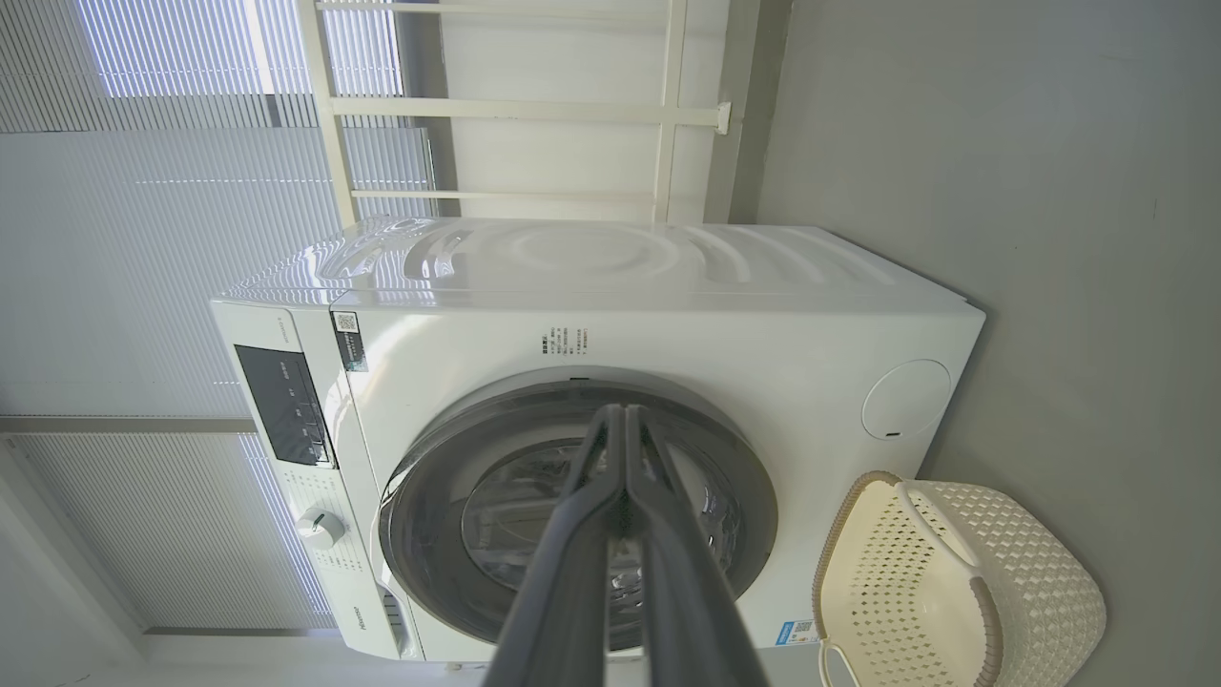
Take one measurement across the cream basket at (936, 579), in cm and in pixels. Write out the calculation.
Physical size: about 29.2 cm
Endpoints: (815, 579), (1093, 579)
Size in pixels = 1093 - 815 = 278 px
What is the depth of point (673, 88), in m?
1.111
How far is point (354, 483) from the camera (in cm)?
50.6
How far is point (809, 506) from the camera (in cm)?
56.2
